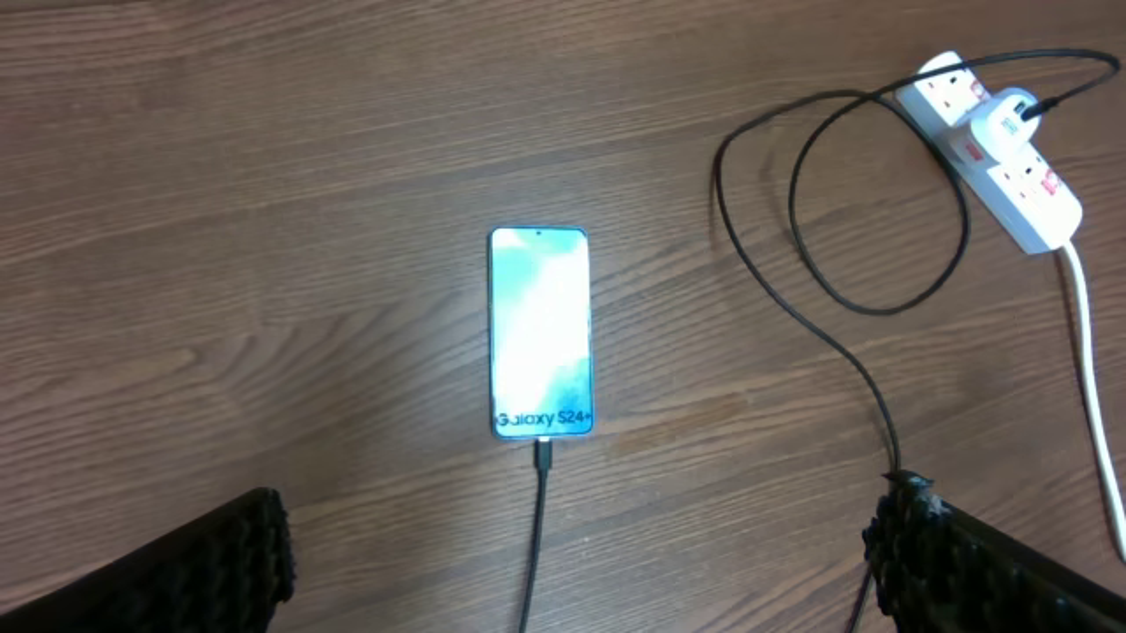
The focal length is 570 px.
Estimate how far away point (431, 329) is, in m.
0.42
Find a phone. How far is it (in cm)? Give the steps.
Location: (541, 361)
Endpoints: (538, 228), (543, 437)
Span in the image = √((543 − 538)² + (437 − 228)²) = 209 px
Physical span ≈ 15.7 cm
Distance = focal length × physical span ÷ span in the image = 570 × 15.7 ÷ 209 = 42.8 cm
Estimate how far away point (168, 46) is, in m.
0.41
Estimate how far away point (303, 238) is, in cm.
41.3
